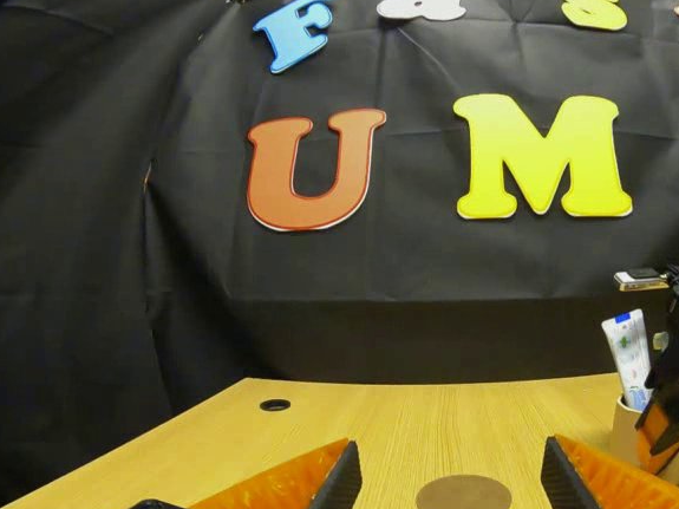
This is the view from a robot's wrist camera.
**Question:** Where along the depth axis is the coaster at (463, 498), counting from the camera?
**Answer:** Around 26.2 cm.

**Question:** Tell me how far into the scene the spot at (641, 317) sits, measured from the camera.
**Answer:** Around 27.5 cm.

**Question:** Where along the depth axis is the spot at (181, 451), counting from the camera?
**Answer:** Around 38.8 cm.

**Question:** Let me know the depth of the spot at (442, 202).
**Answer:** Around 64.9 cm.

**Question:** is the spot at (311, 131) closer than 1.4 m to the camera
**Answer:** Yes.

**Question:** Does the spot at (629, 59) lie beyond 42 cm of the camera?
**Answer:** Yes.

